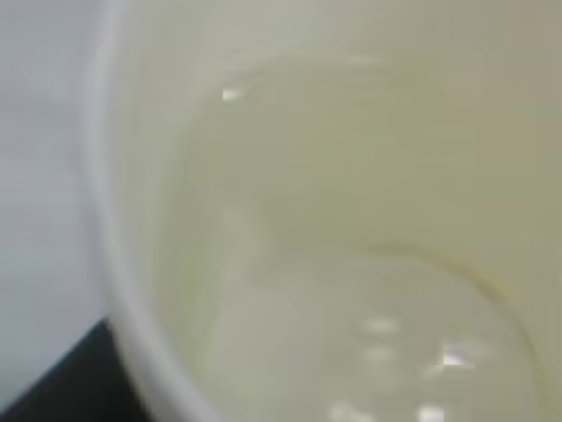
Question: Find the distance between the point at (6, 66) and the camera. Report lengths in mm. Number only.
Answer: 276

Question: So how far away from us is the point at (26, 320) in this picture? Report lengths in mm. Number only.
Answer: 224

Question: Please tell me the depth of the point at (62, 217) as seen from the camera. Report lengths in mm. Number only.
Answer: 244

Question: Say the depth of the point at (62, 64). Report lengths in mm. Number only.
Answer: 280

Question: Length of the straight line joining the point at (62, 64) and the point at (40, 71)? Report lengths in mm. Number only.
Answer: 7

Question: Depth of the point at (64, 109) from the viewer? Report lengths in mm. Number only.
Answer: 268

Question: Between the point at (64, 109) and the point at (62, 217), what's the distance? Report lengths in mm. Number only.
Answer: 38

